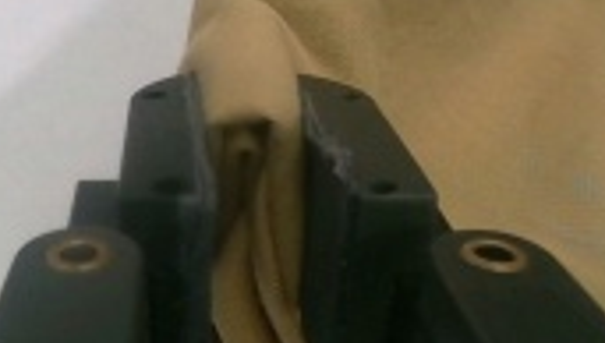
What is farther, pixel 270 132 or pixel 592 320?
pixel 270 132

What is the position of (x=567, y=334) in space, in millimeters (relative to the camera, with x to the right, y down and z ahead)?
(22, 14, 69)

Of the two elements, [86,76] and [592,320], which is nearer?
[592,320]

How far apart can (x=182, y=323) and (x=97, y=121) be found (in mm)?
97

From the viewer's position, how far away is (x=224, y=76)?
102mm

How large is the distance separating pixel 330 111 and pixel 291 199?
0.041 feet

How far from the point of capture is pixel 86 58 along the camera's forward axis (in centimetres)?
17.9

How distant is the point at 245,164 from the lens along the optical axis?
0.102 metres

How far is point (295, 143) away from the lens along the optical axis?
0.331ft

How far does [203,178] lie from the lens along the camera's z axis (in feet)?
0.283

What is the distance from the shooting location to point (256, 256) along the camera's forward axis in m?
0.104

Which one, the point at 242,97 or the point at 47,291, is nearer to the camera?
the point at 47,291

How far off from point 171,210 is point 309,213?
0.076ft

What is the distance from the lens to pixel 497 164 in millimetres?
184

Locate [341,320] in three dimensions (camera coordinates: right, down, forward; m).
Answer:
(0.004, 0.017, 0.088)

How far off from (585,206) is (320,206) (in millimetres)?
113

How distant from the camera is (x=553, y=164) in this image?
191mm

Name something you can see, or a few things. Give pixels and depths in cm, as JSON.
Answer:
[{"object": "tan cloth", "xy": [578, 146], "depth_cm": 19.5}]
